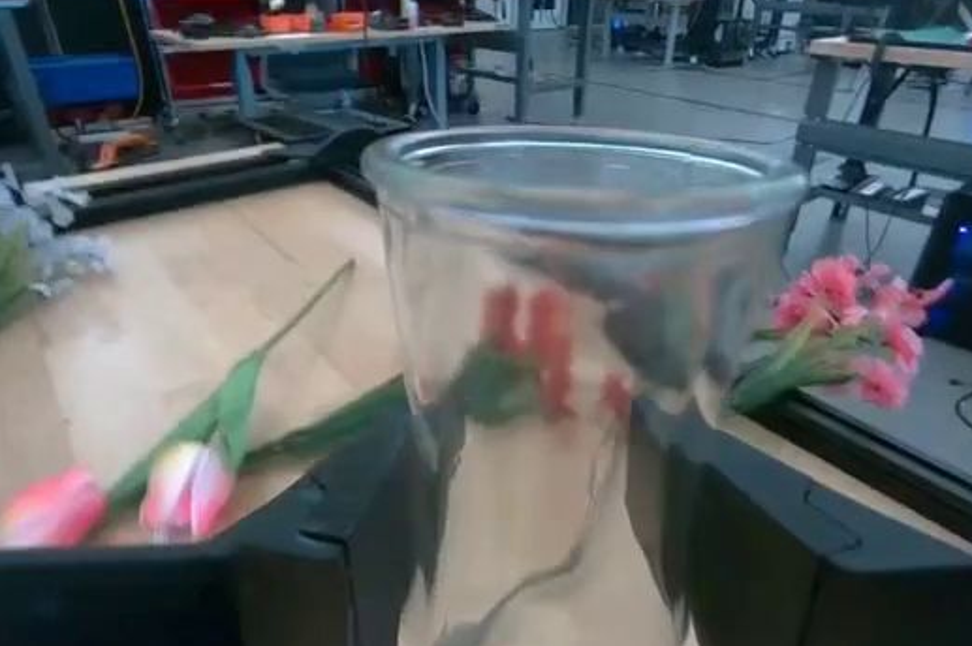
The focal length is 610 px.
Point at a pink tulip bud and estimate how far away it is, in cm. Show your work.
Pixel: (188, 492)
Opposite edges: (152, 477), (219, 510)
Span in the image = √((219 - 152)² + (510 - 477)²) = 75 px
True span ≈ 3.2 cm
Distance from the camera = focal length × true span / span in the image = 610 × 3.2 / 75 = 26.0 cm
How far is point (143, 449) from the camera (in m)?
0.311
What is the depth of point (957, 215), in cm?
183.4
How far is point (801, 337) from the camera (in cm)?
34.4
